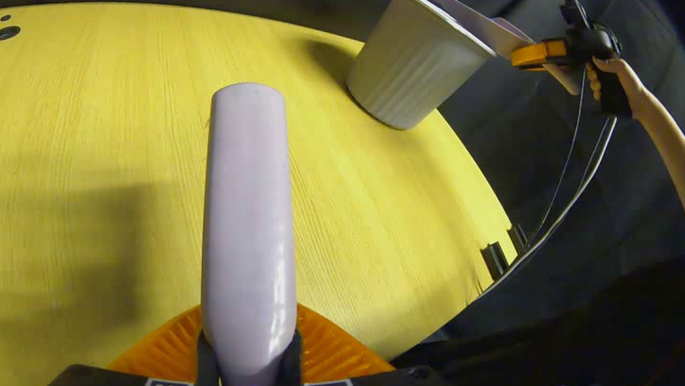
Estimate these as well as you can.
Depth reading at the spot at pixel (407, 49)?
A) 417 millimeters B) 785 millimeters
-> A
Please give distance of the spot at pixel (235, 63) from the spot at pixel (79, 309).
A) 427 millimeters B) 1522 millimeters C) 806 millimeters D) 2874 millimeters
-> A
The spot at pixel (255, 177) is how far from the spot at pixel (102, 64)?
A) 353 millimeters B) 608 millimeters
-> A
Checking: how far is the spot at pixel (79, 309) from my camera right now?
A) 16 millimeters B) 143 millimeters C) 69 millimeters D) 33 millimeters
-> B
